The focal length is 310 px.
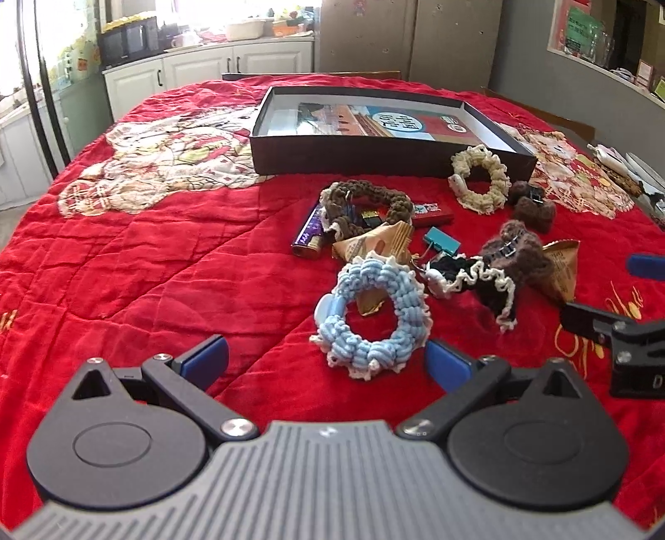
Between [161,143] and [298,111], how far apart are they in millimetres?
202

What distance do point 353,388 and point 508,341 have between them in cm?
10.3

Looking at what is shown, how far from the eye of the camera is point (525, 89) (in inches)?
43.67

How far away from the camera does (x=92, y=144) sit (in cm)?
35.7

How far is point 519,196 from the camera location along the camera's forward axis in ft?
0.861

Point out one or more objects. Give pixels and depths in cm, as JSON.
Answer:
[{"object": "shallow black box", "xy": [386, 155], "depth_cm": 28.6}, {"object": "purple tube", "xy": [308, 234], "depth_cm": 22.1}, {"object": "light blue scrunchie", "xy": [371, 316], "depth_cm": 18.2}, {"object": "teal binder clip", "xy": [442, 241], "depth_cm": 22.1}, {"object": "red quilted cloth", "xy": [145, 270], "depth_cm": 20.0}]

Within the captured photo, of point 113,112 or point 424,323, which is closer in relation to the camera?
point 424,323

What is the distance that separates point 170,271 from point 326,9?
143.3 centimetres

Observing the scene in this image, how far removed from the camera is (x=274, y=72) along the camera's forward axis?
1.545m

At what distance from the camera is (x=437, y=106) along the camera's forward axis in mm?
447

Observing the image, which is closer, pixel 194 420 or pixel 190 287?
pixel 194 420

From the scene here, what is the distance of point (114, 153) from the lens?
0.343 m

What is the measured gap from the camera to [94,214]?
9.69 inches

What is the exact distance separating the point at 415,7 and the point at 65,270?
1.600 metres

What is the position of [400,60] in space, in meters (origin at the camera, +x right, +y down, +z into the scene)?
(0.346, -0.986, 1.239)

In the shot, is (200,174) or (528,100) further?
(528,100)

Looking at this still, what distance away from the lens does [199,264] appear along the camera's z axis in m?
0.207

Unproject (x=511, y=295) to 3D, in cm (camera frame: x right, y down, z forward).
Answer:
(10.0, 1.8, 14.8)
